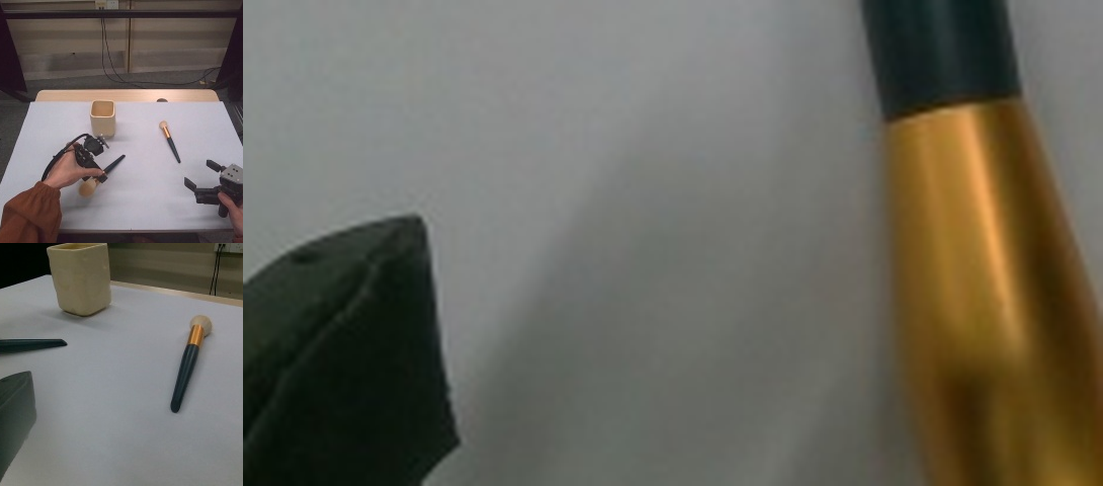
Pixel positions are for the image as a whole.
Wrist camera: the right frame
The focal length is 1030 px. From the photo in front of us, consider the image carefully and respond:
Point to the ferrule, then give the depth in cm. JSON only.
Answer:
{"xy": [991, 309], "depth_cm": 10.8}

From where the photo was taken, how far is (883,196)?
5.14 inches

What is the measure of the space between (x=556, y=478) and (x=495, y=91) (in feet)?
0.165

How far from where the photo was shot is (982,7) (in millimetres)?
112

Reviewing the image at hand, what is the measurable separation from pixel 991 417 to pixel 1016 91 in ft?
0.121

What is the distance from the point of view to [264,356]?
0.233ft

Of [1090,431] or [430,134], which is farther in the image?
[430,134]

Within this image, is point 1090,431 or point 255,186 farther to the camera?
point 255,186

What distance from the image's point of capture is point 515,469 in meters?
0.137

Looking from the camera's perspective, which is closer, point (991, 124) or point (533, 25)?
point (991, 124)

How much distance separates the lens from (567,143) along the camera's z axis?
0.133 metres

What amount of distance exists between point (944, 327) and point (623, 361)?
0.144 ft

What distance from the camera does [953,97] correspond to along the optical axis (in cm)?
11.0

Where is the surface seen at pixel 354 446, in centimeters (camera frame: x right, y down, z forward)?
(-2.3, 1.5, 8.0)

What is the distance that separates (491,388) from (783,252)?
0.041 metres

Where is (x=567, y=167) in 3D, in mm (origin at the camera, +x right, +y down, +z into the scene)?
(-13, -10, 133)

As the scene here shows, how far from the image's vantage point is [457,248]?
13.5cm

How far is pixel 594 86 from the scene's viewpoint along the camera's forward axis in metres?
0.132
